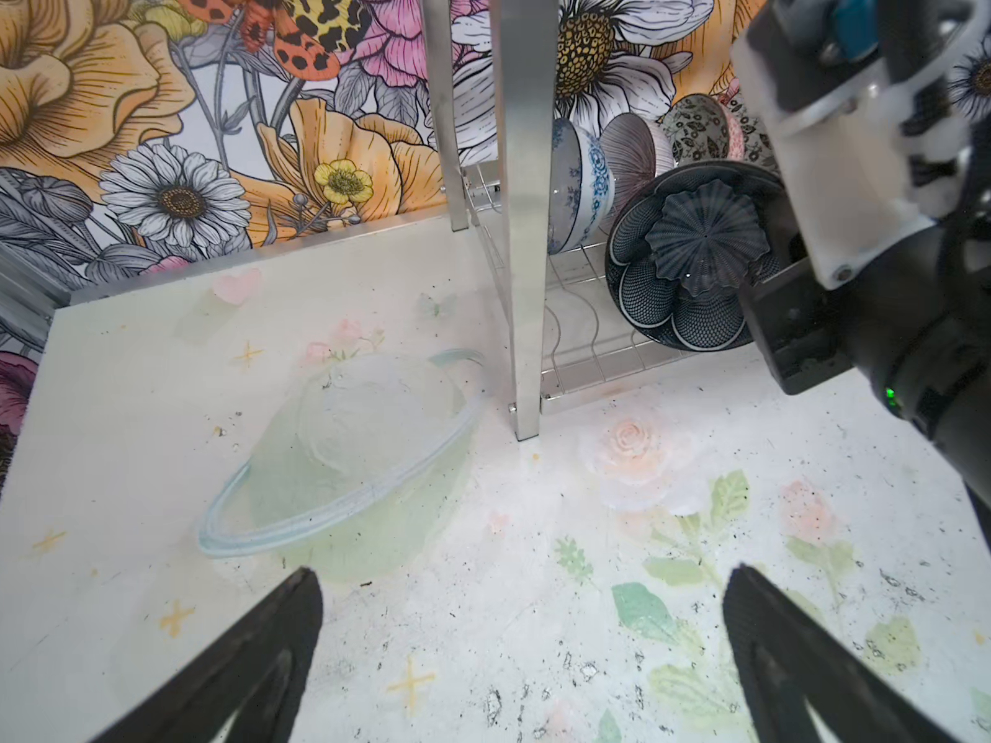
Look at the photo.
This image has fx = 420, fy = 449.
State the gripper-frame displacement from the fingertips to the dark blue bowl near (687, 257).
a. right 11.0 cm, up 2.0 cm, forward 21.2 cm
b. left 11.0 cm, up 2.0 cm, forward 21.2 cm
a
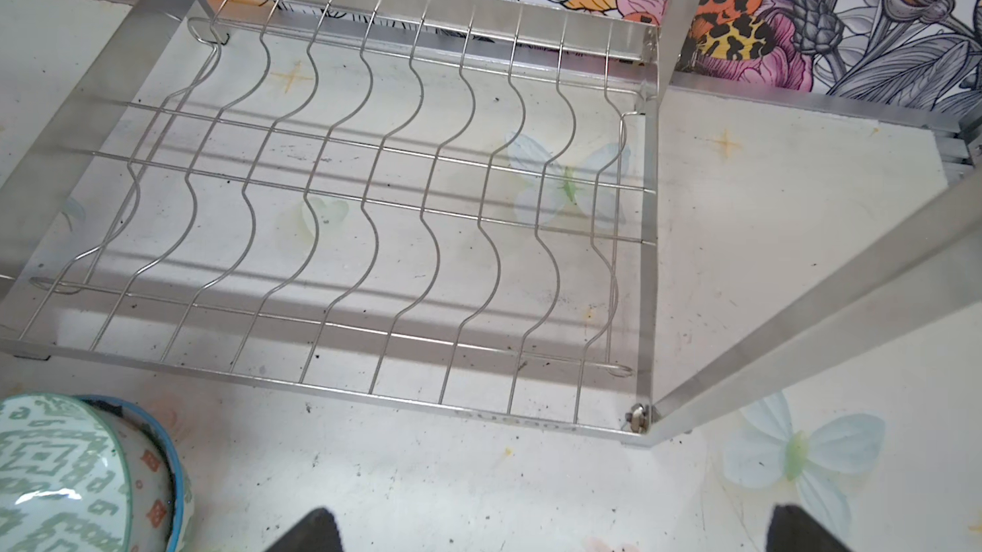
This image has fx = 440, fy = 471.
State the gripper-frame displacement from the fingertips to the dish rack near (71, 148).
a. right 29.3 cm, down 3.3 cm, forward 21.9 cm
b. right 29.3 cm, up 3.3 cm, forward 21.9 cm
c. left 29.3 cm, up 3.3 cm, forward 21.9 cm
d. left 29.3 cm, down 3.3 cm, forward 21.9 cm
c
